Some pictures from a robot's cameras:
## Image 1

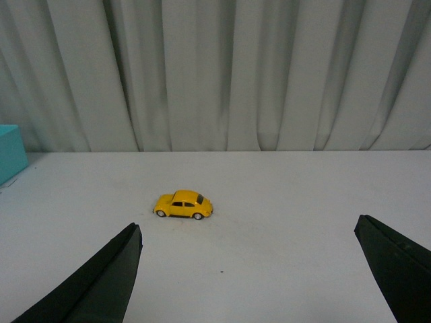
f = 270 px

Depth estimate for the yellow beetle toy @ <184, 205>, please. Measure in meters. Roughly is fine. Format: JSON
{"value_m": 0.46}
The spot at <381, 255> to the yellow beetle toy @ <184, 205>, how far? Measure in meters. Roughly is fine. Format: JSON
{"value_m": 0.39}
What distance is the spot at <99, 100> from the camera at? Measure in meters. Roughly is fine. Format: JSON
{"value_m": 0.60}
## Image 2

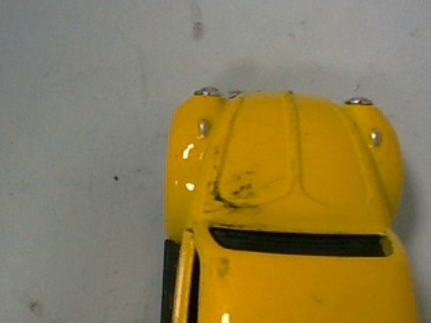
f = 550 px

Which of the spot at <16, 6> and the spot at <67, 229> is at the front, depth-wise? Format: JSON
{"value": "spot at <67, 229>"}
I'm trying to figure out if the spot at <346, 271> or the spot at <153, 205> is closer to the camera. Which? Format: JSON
{"value": "spot at <346, 271>"}
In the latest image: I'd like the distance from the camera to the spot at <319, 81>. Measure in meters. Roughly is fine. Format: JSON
{"value_m": 0.15}
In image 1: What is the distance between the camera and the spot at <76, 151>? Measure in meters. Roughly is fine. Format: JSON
{"value_m": 0.71}
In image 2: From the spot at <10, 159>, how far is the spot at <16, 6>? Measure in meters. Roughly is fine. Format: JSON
{"value_m": 0.04}
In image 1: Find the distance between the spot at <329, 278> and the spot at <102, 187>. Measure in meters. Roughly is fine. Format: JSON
{"value_m": 0.47}
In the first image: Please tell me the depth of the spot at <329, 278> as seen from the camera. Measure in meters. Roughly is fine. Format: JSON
{"value_m": 0.38}
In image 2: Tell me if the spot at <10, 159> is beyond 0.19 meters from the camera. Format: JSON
{"value": false}
